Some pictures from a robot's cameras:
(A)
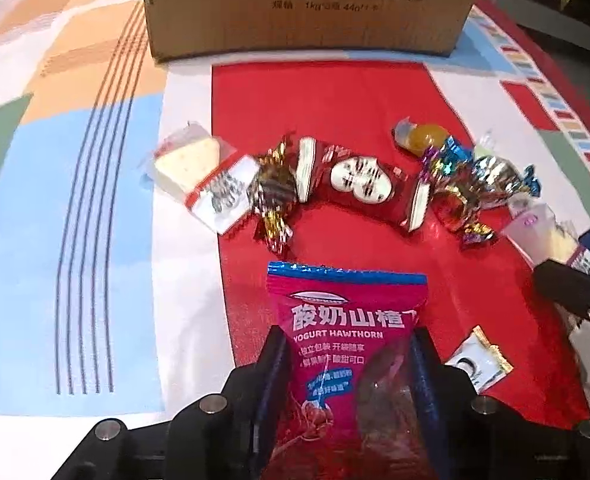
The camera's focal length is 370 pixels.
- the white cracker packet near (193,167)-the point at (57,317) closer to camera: point at (57,317)
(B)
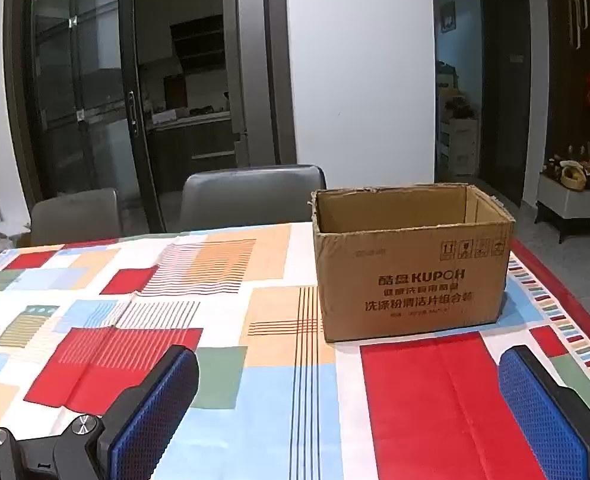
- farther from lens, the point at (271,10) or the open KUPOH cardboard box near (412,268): point at (271,10)
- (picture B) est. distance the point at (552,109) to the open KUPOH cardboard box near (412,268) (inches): 95.8
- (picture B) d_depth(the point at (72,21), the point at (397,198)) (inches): 33.4
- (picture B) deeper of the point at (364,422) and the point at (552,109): point at (552,109)
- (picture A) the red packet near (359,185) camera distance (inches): 6.1
